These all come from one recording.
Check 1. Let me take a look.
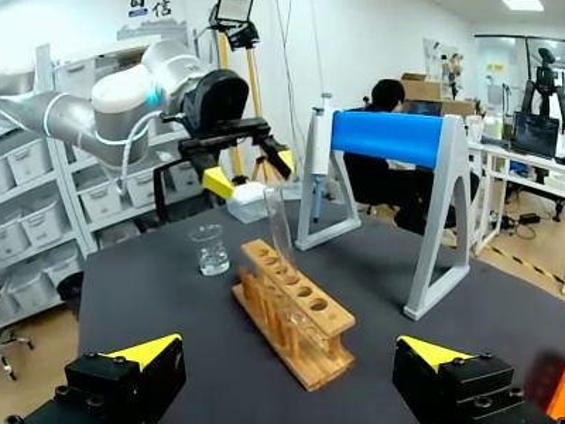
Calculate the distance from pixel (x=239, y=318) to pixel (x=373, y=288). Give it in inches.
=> About 8.7 in
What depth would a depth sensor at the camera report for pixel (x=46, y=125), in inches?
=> About 18.3 in
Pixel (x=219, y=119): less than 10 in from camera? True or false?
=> False
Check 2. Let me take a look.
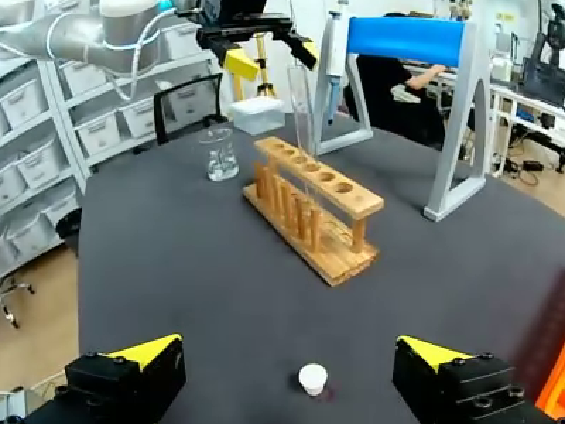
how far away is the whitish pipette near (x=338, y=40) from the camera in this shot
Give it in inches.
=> About 17.1 in
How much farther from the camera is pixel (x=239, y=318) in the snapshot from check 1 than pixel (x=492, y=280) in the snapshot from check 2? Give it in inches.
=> 6.3 in
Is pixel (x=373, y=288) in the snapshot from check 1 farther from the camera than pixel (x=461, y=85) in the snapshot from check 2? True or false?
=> True
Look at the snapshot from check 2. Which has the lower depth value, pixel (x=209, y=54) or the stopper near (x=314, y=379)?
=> The stopper near (x=314, y=379)
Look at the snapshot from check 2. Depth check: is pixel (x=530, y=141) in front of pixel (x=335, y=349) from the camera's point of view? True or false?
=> False
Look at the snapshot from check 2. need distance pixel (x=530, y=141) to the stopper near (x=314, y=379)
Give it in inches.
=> About 146.0 in
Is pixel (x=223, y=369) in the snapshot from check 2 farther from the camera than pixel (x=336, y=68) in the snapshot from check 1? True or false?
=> False
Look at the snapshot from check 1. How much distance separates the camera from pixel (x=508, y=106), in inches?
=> About 150.5 in
